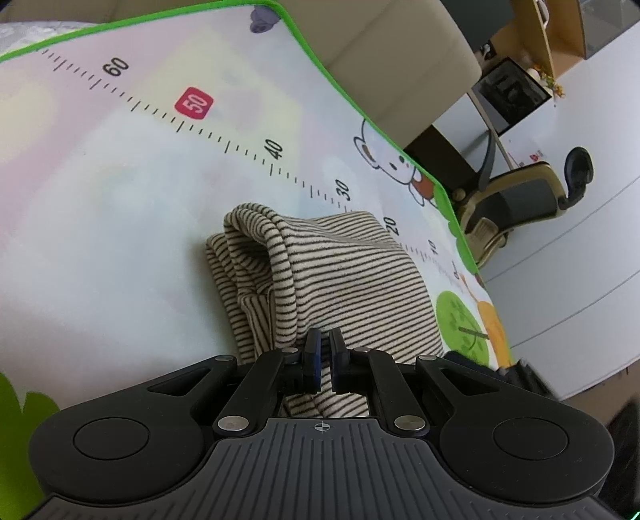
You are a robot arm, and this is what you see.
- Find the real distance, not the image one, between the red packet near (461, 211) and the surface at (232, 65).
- I'd need a view that shows the red packet, and this one doesn't.
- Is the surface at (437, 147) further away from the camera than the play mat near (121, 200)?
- Yep
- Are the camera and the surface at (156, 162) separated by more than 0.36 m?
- Nope
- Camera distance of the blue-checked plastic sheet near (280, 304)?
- I can't tell, because I don't see any blue-checked plastic sheet.
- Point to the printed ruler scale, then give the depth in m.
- (192, 104), 0.250 m
